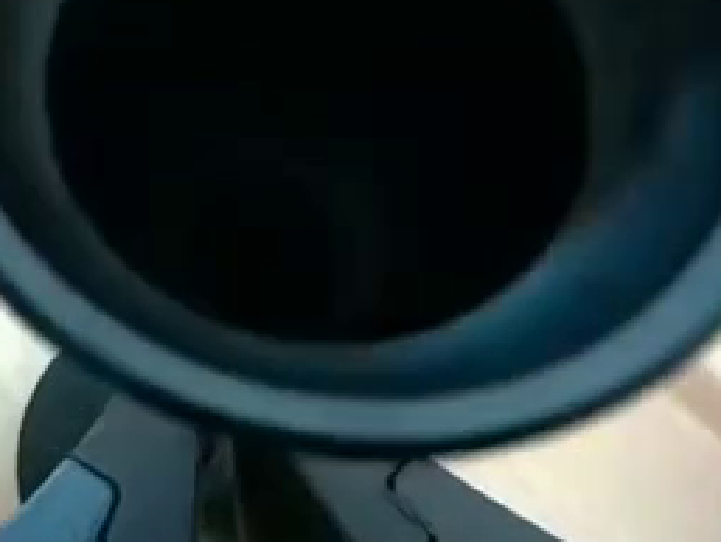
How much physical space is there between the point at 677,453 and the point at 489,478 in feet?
0.134

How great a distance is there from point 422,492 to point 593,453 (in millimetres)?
149

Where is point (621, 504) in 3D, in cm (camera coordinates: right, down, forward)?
(5.3, 4.9, 21.3)

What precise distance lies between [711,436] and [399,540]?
0.559ft

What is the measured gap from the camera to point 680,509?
0.707 ft

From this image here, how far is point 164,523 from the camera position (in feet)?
0.211

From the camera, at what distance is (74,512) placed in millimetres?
64

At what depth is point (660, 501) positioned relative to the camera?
0.705 ft

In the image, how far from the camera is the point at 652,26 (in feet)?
0.238

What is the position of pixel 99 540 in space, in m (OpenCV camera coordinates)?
(-0.018, 0.018, 0.061)

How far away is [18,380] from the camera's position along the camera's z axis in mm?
194

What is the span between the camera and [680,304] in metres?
0.060

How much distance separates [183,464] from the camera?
0.243ft

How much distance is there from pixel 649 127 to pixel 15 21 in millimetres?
48

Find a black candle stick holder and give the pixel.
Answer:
[349,99]
